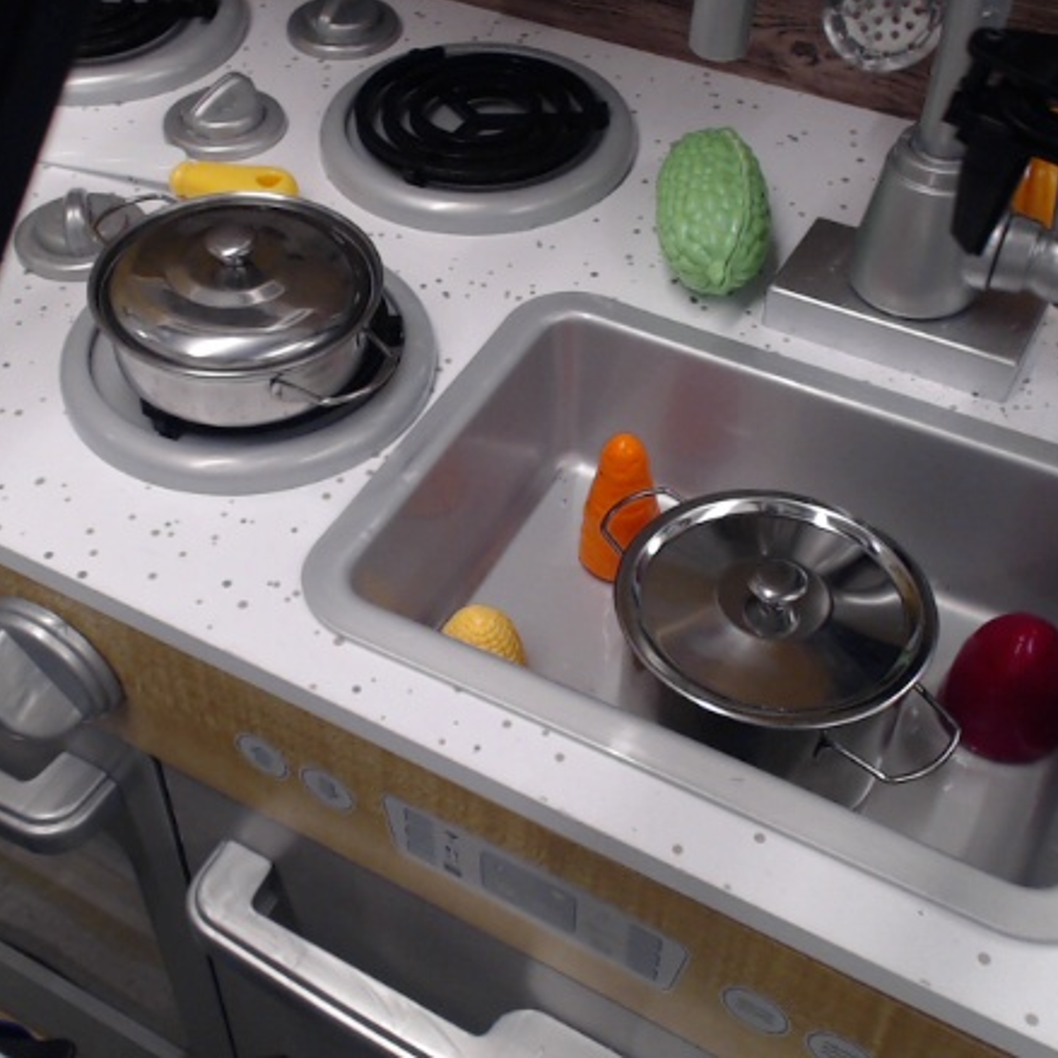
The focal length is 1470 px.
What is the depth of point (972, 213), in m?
0.45
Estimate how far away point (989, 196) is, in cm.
43.8
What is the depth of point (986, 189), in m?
0.44
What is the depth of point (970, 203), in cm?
44.3
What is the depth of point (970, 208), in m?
0.45
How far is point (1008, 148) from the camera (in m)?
0.42
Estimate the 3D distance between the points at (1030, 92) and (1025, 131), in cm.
1.1
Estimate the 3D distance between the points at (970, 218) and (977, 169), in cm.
1.9
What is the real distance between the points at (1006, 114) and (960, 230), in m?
0.04
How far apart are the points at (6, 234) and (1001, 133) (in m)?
0.34
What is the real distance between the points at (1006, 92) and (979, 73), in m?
0.009
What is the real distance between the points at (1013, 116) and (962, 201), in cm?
3.2
